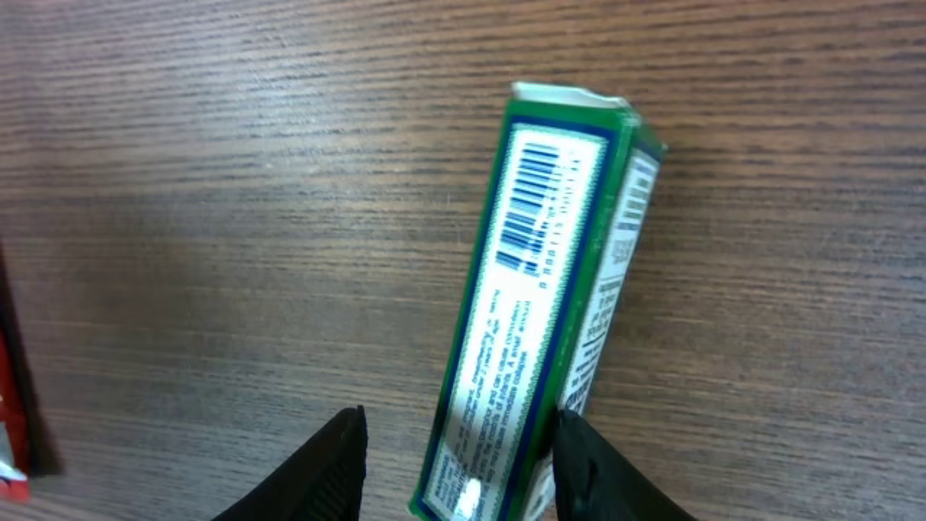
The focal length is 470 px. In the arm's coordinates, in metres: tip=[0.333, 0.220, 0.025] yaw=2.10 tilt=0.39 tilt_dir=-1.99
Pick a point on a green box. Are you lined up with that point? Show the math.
Green box: pixel (580, 146)
Where the gripper would land: (457, 431)
Error right in the picture: about 0.022 m
Error up in the picture: about 0.055 m
Picture right, in the arm's axes = (cos(yaw), sin(yaw)) = (cos(2.10), sin(2.10)) = (-0.505, 0.863)
Picture up, in the arm's axes = (-sin(yaw), cos(yaw)) = (-0.863, -0.505)
Move = error right * picture right + error up * picture up = 0.022 * (-0.505, 0.863) + 0.055 * (-0.863, -0.505) = (-0.059, -0.009) m
New position = tip + move = (0.333, 0.220) + (-0.059, -0.009) = (0.274, 0.211) m
Length of the move = sqrt((-0.059)^2 + (-0.009)^2) = 0.060 m
Lined up (within 0.02 m)? 0.060 >= 0.02, so no
